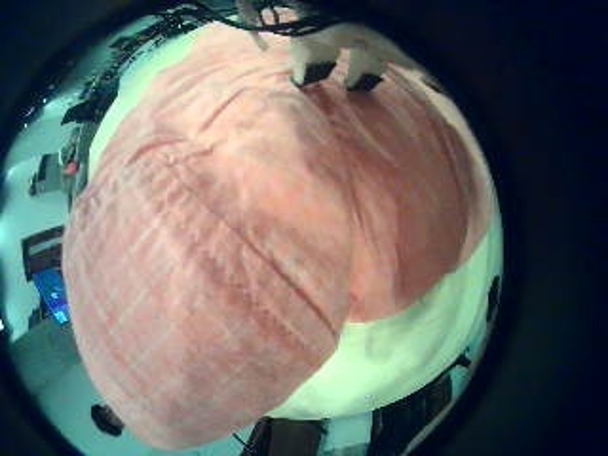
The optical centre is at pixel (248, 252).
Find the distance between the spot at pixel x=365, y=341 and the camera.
Approx. 8.1cm.
